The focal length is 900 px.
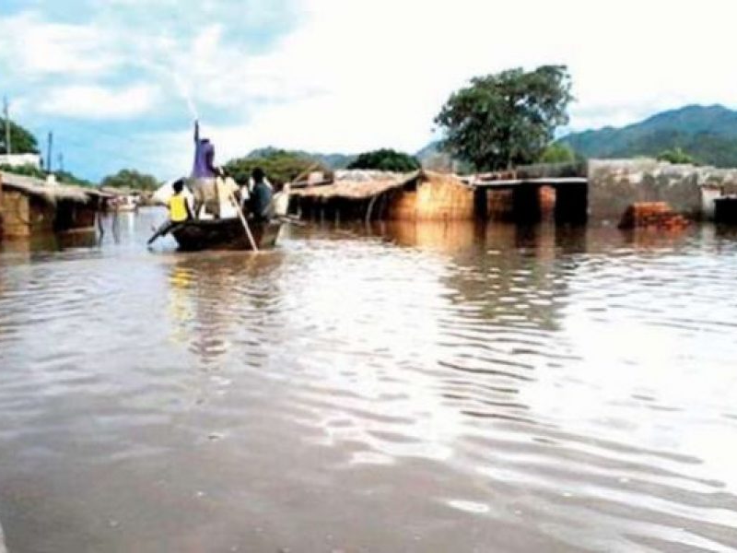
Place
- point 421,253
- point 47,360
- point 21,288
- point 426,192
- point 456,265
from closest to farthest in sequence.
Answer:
point 47,360 → point 21,288 → point 456,265 → point 421,253 → point 426,192

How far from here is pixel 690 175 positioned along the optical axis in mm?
33304

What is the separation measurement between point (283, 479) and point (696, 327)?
547cm

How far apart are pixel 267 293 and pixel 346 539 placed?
8027mm

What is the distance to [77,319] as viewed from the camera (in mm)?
9233

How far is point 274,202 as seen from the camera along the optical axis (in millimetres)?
19167

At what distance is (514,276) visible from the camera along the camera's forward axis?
13.5 m

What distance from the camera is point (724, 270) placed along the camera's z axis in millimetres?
14349

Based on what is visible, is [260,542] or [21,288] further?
[21,288]

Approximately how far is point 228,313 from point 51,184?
811 inches

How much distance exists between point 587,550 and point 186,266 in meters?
12.7

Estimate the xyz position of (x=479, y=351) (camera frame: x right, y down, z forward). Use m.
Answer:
(0.89, 0.61, 7.31)

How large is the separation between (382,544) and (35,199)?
25155 millimetres

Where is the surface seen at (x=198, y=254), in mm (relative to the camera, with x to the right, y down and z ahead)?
(-3418, -435, 17966)

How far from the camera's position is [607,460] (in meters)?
4.52

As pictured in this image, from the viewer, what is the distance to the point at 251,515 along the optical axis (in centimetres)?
379

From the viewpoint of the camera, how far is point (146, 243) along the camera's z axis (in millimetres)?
23695

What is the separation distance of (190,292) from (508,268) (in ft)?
18.2

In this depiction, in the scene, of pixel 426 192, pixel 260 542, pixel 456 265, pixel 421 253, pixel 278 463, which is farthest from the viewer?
pixel 426 192

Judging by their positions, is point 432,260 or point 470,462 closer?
point 470,462

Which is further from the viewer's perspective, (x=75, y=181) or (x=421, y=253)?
(x=75, y=181)

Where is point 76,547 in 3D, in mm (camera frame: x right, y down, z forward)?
(-1133, 1048, 3442)

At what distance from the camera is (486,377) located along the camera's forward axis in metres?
6.36
